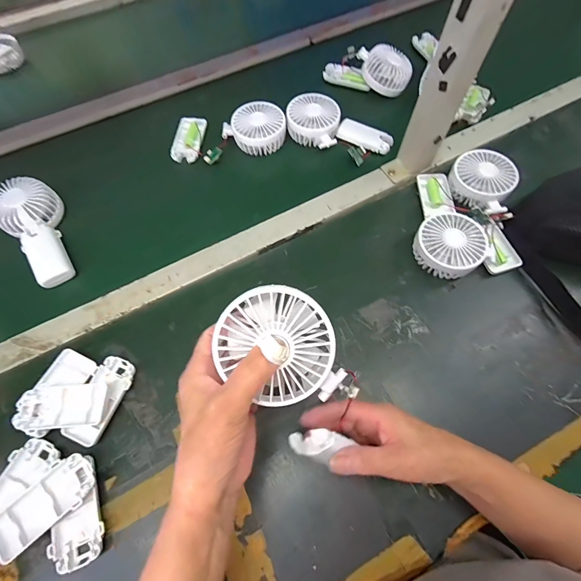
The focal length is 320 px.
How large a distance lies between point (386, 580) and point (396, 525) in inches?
1.78

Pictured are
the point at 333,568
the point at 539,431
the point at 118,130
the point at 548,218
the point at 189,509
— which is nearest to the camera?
the point at 189,509

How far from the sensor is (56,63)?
889 millimetres

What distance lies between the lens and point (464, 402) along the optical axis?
0.38m

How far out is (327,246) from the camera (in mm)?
466

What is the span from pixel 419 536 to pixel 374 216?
39.6cm

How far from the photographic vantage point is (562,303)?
1.330 ft

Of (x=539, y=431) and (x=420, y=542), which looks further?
(x=539, y=431)

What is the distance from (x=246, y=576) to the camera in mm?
307

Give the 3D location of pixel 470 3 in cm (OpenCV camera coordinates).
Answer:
(17.8, -28.4, 31.5)

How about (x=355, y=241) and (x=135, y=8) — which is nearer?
(x=355, y=241)

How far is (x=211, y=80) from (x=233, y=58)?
5.9 centimetres

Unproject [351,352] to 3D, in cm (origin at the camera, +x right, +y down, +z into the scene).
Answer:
(7.7, 7.8, 40.0)

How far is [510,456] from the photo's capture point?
13.69 inches

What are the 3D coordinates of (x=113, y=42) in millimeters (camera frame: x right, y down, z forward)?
(-502, -704, 905)

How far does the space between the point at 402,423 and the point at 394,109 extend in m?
0.57

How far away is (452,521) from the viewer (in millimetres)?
322

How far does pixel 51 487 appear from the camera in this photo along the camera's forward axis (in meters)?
0.33

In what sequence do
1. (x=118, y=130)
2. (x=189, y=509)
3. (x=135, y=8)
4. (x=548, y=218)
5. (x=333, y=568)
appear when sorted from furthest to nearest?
(x=135, y=8) → (x=118, y=130) → (x=548, y=218) → (x=333, y=568) → (x=189, y=509)

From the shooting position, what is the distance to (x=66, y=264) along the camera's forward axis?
1.433 ft

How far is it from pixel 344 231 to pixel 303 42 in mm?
461

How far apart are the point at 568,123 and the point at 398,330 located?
0.52 m
